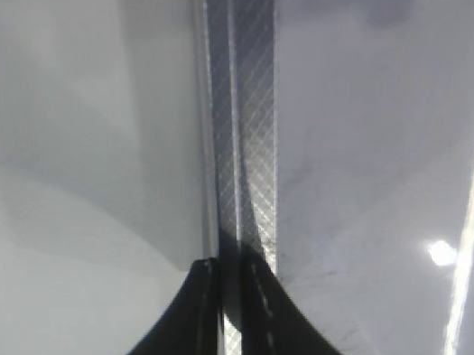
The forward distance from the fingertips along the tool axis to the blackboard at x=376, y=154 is 1.0 centimetres.
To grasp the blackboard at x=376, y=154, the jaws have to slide right.
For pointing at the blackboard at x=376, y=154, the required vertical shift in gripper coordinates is up.
